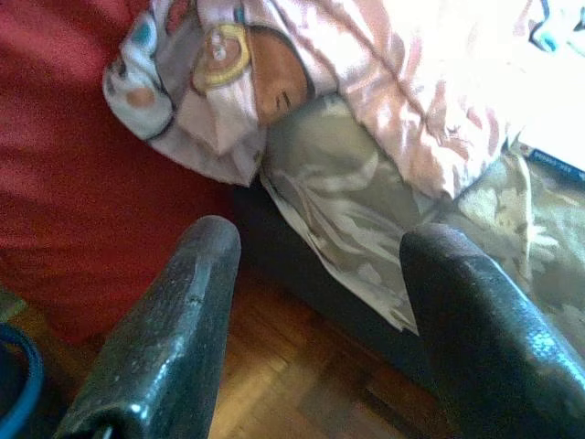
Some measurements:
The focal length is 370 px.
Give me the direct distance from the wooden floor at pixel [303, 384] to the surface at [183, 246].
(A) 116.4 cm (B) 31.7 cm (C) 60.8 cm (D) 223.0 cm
C
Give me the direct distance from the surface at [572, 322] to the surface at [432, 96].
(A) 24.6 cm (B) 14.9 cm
A
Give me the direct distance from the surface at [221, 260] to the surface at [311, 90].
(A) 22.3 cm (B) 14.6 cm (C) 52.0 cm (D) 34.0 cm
D
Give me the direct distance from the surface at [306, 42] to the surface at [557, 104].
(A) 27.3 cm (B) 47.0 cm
A
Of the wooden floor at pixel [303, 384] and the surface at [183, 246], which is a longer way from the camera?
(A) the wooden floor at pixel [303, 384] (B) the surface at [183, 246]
A
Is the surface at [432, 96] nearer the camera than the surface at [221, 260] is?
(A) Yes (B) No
B
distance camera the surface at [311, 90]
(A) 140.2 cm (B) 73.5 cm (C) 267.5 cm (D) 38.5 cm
D
